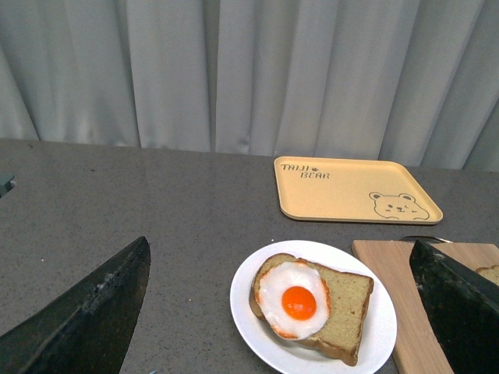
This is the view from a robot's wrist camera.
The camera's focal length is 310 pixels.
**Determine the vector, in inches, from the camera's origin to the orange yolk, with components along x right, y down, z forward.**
[2.2, 4.8, 13.6]

